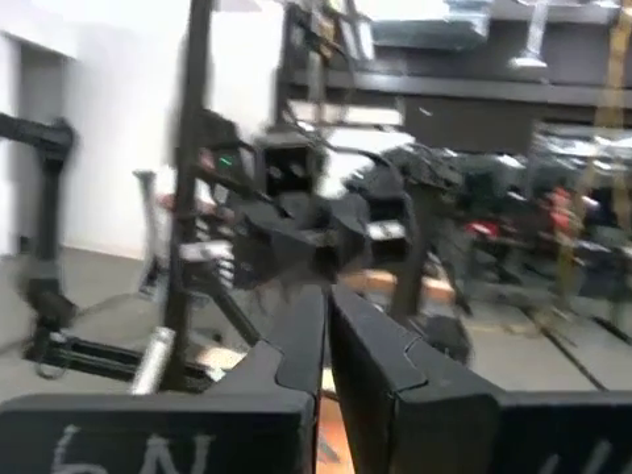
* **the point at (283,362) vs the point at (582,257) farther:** the point at (582,257)
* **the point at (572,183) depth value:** 4.02 metres
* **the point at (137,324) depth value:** 3.01 metres
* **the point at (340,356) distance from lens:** 0.09 metres
